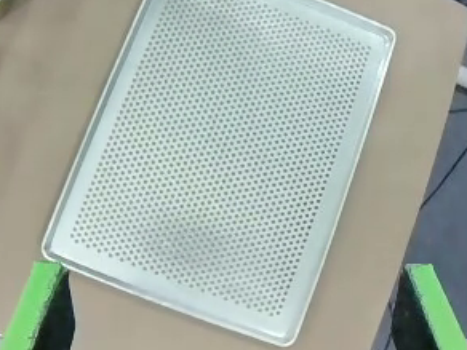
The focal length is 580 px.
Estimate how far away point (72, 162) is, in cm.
65.1
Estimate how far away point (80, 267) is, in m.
0.625
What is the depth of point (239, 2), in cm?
70.2
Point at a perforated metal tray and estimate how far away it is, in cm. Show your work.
Location: (205, 192)
Edges: (100, 98), (346, 191)
Size in the image = sqrt((346 - 100)^2 + (191 - 98)^2) = 263 px
Actual size: about 30.7 cm
Distance from the camera = focal length * actual size / size in the image = 580 * 30.7 / 263 = 67.7 cm
